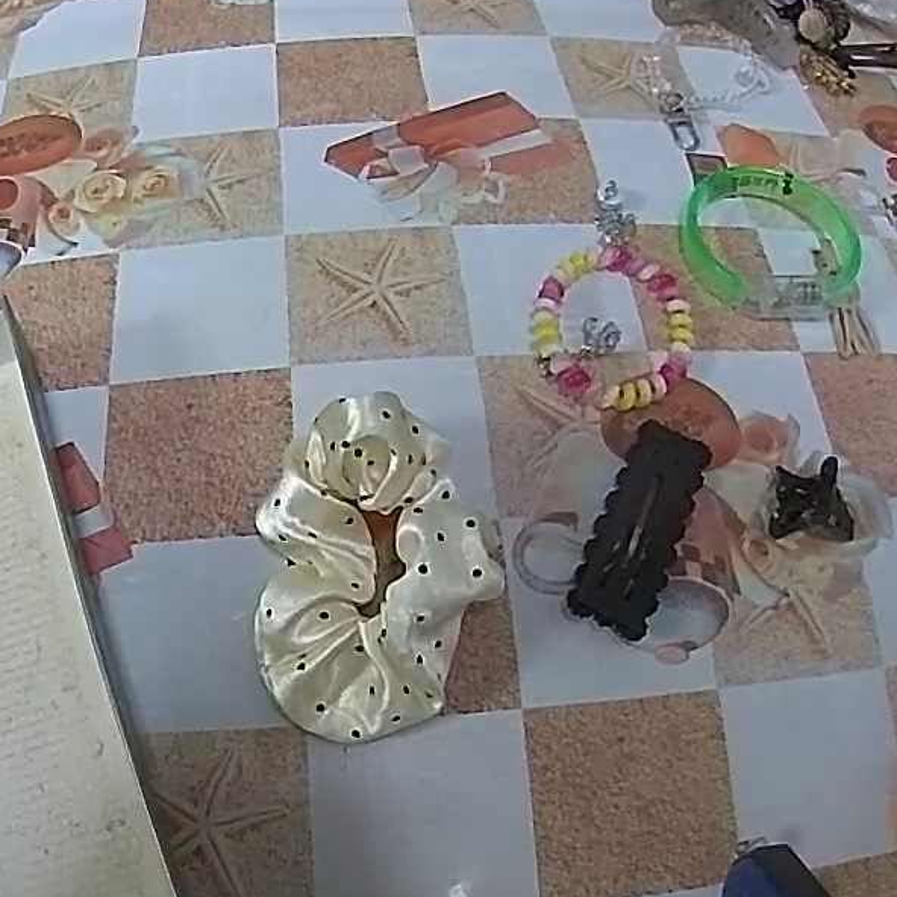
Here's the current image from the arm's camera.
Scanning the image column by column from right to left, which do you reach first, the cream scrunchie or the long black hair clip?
the long black hair clip
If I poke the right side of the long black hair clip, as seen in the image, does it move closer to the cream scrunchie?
yes
